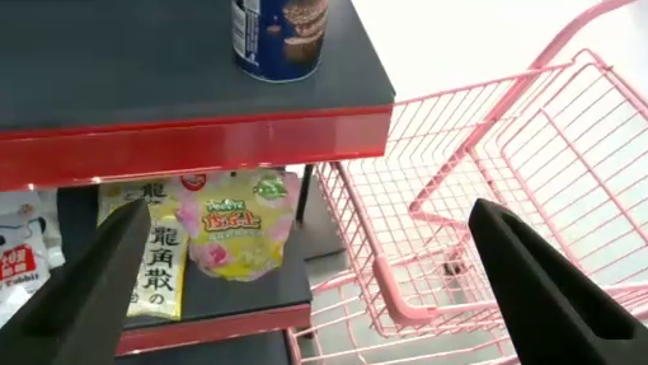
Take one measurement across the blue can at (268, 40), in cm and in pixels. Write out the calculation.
True span ≈ 6.2 cm
Endpoints: (231, 40), (323, 40)
Span in pixels = 323 - 231 = 92 px
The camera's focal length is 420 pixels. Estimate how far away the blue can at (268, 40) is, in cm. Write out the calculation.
Distance from the camera = focal length · true span / span in pixels = 420 · 6.2 / 92 = 28.3 cm
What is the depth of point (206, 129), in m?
0.28
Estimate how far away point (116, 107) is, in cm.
27.0
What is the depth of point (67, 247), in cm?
66.7
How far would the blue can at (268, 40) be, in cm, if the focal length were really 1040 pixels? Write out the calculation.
Distance from the camera = focal length · true span / span in pixels = 1040 · 6.2 / 92 = 70.1 cm
